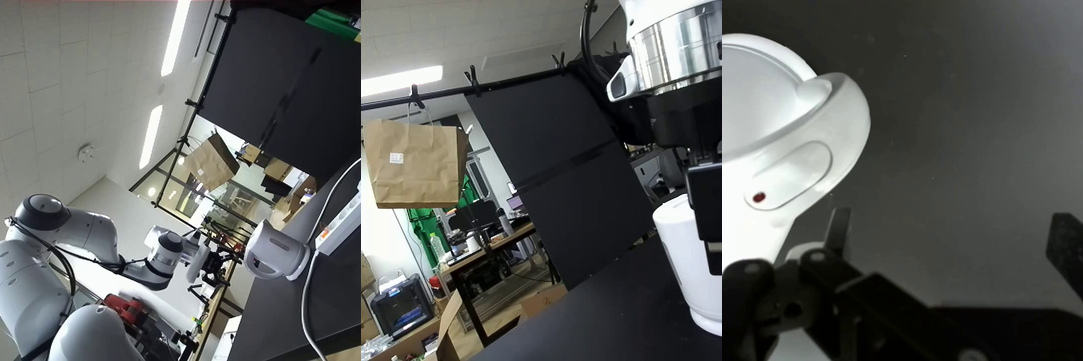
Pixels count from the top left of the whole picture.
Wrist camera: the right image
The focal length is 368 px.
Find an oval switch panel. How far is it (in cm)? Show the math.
Location: (796, 173)
Edges: (748, 203), (829, 152)
Span in pixels = sqrt((829 - 748)**2 + (203 - 152)**2) = 96 px
Physical span ~ 4.0 cm
Distance from the camera = focal length * physical span / span in pixels = 368 * 4.0 / 96 = 15.3 cm
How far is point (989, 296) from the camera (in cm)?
42.7
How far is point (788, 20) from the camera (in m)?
0.28
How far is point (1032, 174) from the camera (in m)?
0.34
